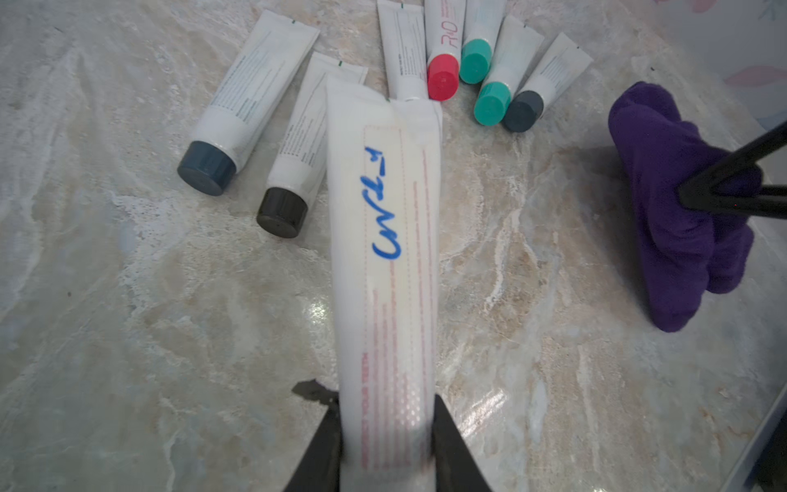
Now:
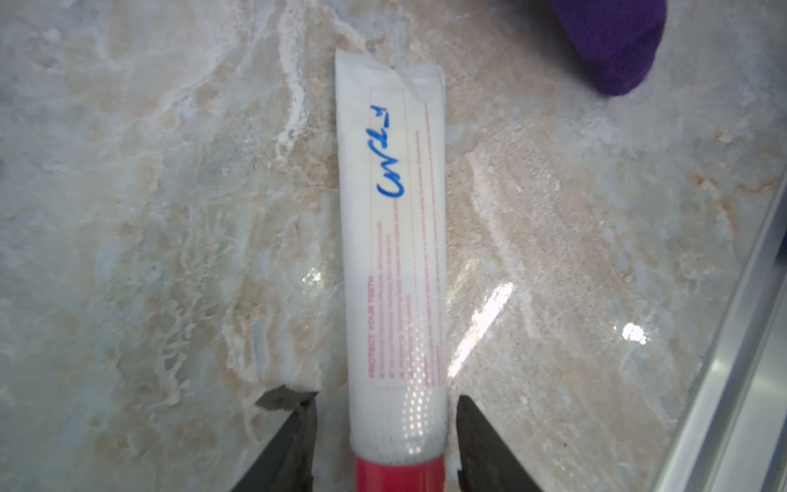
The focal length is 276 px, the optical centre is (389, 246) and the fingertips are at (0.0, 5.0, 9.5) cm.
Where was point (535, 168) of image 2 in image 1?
[613, 368]
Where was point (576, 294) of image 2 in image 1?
[623, 456]
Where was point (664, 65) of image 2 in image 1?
[694, 333]
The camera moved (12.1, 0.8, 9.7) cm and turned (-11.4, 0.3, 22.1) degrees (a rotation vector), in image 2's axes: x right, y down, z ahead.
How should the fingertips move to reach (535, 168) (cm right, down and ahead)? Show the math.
In image 1: (613, 368)
Lens distortion: small
With the camera's turn undone = (613, 368) rotated by (11.4, -0.3, -22.1) degrees = (621, 221)
Shift in x = 621 - 535 = 86 px
Pixels from centre = 621 - 389 = 232 px
Depth = (focal length * move right - pixels from centre * move ahead) / shift = (276 * 12.1 - 232 * 9.7) / 86 = (3339.6 - 2250.4) / 86 = 1089.2 / 86 = 12.7 cm
Right of the camera ~ 6.7 cm
Down from the camera ~ -3.4 cm
Offset = (right, down, depth) - fingertips = (6.7, -3.4, 12.7) - (0.0, 5.0, 9.5) = (6.7, -8.4, 3.2) cm
Is that point where the fingertips would close? no
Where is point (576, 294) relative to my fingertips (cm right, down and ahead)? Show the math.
In image 1: (623, 456)
Lens distortion: small
With the camera's turn undone = (623, 456) rotated by (11.4, -0.3, -22.1) degrees = (647, 291)
Shift in x = 647 - 576 = 71 px
Pixels from centre = 647 - 389 = 258 px
Depth = (focal length * move right - pixels from centre * move ahead) / shift = (276 * 12.1 - 258 * 9.7) / 71 = (3339.6 - 2502.6) / 71 = 837 / 71 = 11.8 cm
Right of the camera ~ 8.0 cm
Down from the camera ~ 1.9 cm
Offset = (right, down, depth) - fingertips = (8.0, 1.9, 11.8) - (0.0, 5.0, 9.5) = (8.0, -3.1, 2.3) cm
Is that point where the fingertips would close? no
